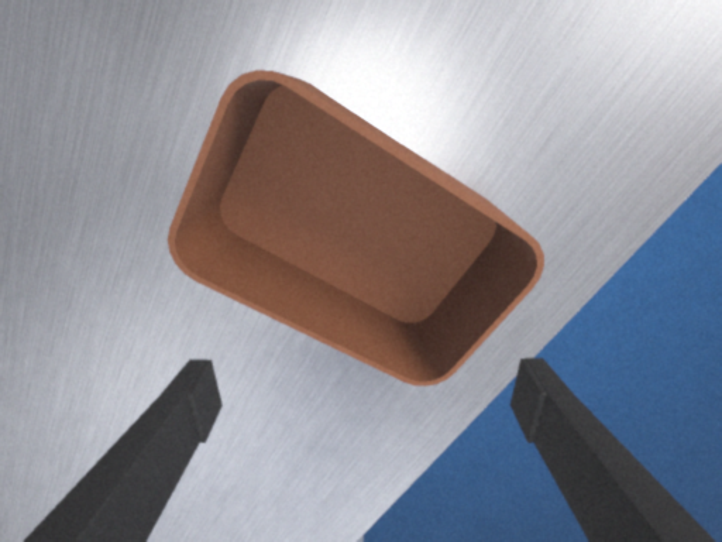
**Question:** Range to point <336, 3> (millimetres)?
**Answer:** About 217 millimetres

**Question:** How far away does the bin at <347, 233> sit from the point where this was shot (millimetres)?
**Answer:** About 277 millimetres

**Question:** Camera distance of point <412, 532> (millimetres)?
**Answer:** About 1767 millimetres

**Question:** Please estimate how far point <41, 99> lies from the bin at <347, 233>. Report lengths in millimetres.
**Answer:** About 222 millimetres

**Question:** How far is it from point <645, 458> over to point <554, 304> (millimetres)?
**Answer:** About 1771 millimetres

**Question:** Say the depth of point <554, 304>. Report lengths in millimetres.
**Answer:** About 307 millimetres

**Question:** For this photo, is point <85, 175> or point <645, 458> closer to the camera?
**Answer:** Point <85, 175>

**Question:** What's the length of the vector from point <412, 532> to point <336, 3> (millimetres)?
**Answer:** About 2128 millimetres

